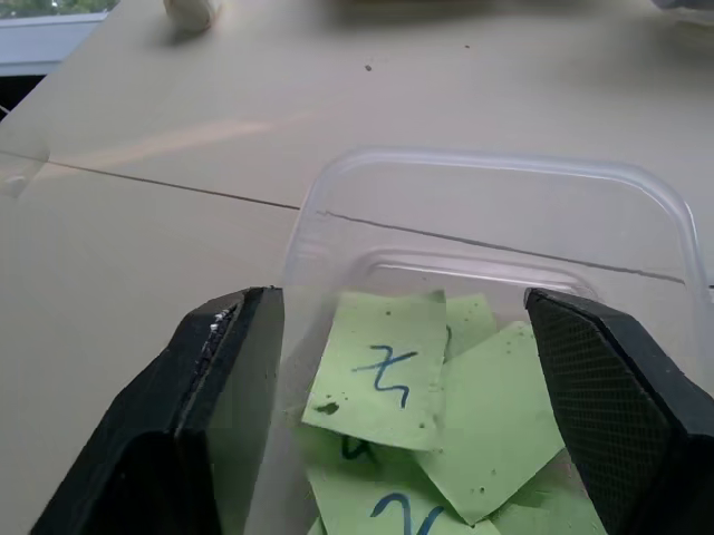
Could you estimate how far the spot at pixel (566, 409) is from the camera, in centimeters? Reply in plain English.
Relative to the camera, the spot at pixel (566, 409) sits at a depth of 8.4 centimeters.

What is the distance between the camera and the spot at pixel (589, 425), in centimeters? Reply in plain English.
From the lens, the spot at pixel (589, 425) is about 7.5 centimeters away.

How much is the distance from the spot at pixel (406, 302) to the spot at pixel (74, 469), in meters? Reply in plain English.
From the spot at pixel (406, 302) to the spot at pixel (74, 469) it is 0.139 meters.

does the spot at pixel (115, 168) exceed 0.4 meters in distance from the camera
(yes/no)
no

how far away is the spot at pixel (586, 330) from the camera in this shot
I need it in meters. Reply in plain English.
The depth of the spot at pixel (586, 330) is 0.075 meters.

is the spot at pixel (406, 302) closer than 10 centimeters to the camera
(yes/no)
no

